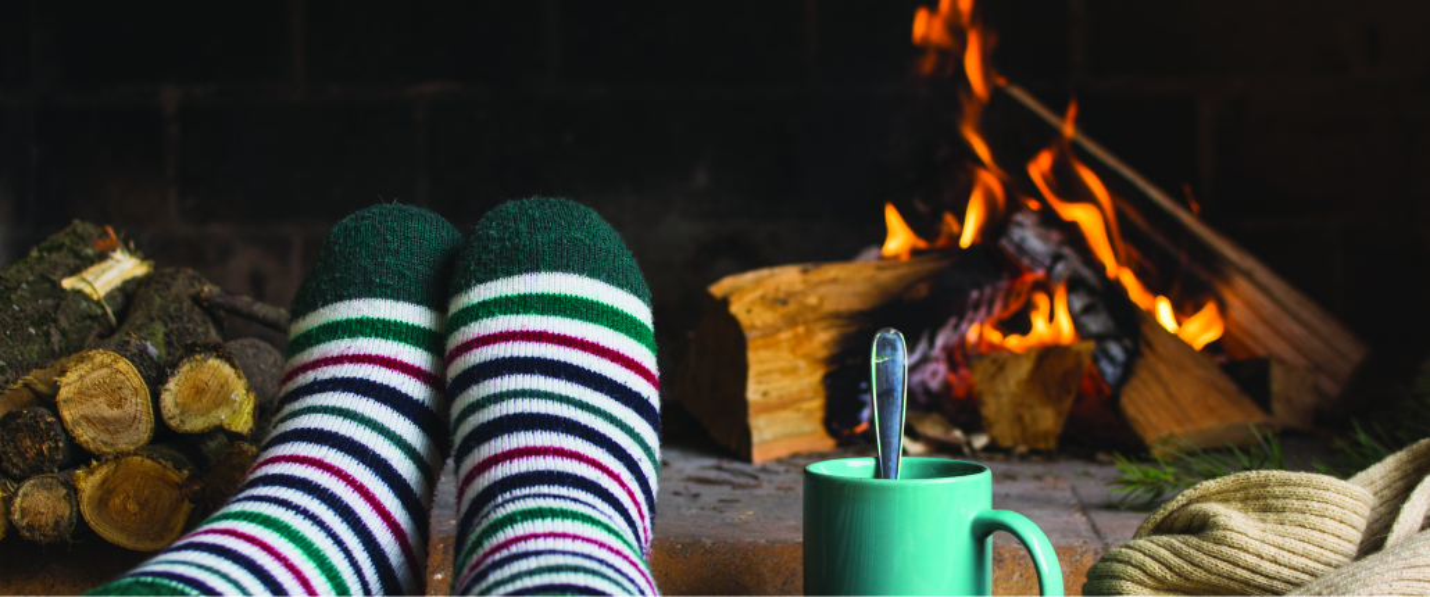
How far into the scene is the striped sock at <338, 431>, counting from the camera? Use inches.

26.5 in.

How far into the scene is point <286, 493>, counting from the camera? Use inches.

24.7 in.

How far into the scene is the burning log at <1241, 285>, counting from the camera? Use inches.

44.6 in.

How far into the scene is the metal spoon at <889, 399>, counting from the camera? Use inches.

21.1 in.

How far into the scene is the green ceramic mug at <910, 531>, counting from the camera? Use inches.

20.3 in.

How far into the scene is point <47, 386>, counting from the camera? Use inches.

29.4 in.

